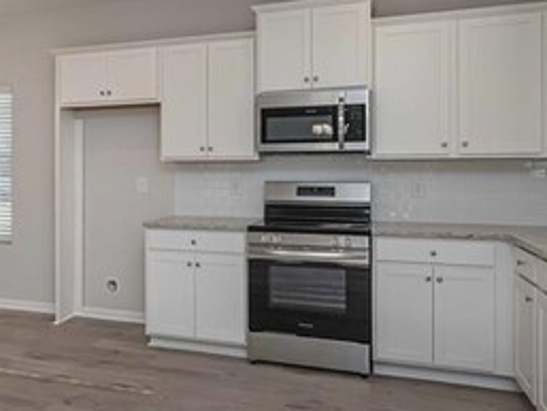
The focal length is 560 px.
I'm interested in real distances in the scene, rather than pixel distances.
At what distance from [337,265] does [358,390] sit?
77cm

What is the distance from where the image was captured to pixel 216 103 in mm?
4243

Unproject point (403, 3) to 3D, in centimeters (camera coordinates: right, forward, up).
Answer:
(90, 428, 149)

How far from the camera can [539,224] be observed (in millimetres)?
4218

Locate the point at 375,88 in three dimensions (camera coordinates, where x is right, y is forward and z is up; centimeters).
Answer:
(66, 405, 82)

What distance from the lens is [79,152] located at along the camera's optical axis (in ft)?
16.0

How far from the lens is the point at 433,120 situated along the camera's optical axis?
4.01 m

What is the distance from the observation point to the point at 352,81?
398 centimetres

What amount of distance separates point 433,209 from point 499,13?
4.51ft

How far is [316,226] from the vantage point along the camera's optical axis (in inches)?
156

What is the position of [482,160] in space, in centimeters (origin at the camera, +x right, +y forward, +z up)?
(138, 423, 33)

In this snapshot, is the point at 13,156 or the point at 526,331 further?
the point at 13,156

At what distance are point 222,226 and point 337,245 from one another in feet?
2.67

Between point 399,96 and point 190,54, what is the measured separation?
156 cm

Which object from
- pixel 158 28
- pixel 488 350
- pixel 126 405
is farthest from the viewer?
pixel 158 28

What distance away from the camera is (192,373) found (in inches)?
147

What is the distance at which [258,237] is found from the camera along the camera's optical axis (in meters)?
3.91

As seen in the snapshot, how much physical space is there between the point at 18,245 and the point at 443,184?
3754mm

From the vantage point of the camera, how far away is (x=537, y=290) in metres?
3.21

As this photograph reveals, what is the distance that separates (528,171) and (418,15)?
4.26 ft

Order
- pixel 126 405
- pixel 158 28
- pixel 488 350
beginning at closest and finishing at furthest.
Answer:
pixel 126 405
pixel 488 350
pixel 158 28

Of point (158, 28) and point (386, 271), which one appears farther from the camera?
point (158, 28)

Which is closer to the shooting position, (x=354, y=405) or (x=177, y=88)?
(x=354, y=405)
